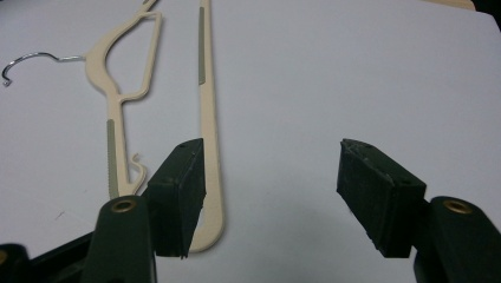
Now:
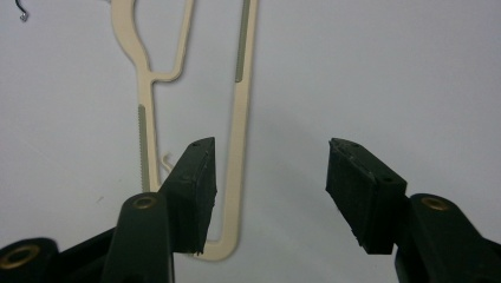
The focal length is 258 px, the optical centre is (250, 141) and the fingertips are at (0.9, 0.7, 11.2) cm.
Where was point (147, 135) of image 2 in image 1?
[115, 143]
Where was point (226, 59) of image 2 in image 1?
[189, 74]
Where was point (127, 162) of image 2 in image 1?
[93, 171]
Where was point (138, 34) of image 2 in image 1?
[109, 73]
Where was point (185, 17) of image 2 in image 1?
[151, 55]
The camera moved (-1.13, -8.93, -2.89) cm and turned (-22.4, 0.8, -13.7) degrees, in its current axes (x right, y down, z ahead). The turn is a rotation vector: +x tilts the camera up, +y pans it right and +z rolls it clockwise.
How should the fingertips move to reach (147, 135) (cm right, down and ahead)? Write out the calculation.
Same point in image 1: (115, 143)
Lens distortion: small
Corrected for the turn = (115, 143) rotated by (22.4, -0.8, 13.7) degrees = (112, 0)
Shift in y = 0 - 135 = -135 px
Pixels from centre = 0 - 141 = -141 px
Depth = (focal length * move down - pixels from centre * move ahead) / shift = (258 * (-8.93) - (-141) * (-2.89)) / (-135) = (-2303.94 - 407.49) / (-135) = -2711.43 / (-135) = 20.1 cm
Right of the camera = (x - centre x) * depth / focal length = (147 - 250) * 20.1 / 258 = -8.0 cm
Down from the camera = (y - centre y) * depth / focal length = (135 - 141) * 20.1 / 258 = -0.5 cm
Offset = (right, down, depth) - fingertips = (-8.0, -0.5, 20.1) - (0.9, 0.7, 11.2) = (-8.9, -1.2, 8.9) cm
Is that point where the fingertips would close? no
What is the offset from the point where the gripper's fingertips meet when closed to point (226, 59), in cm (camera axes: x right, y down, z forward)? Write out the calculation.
Same point in image 1: (189, 74)
Lens distortion: small
Corrected for the turn = (189, 74) rotated by (22.4, -0.8, 13.7) degrees = (207, -70)
Shift in y = -70 - 59 = -129 px
Pixels from centre = -70 - 141 = -211 px
Depth = (focal length * move down - pixels from centre * move ahead) / shift = (258 * (-8.93) - (-211) * (-2.89)) / (-129) = (-2303.94 - 609.79) / (-129) = -2913.73 / (-129) = 22.6 cm
Right of the camera = (x - centre x) * depth / focal length = (226 - 250) * 22.6 / 258 = -2.1 cm
Down from the camera = (y - centre y) * depth / focal length = (59 - 141) * 22.6 / 258 = -7.2 cm
Offset = (right, down, depth) - fingertips = (-2.1, -7.2, 22.6) - (0.9, 0.7, 11.2) = (-3.0, -7.9, 11.4) cm
Is that point where the fingertips would close? no
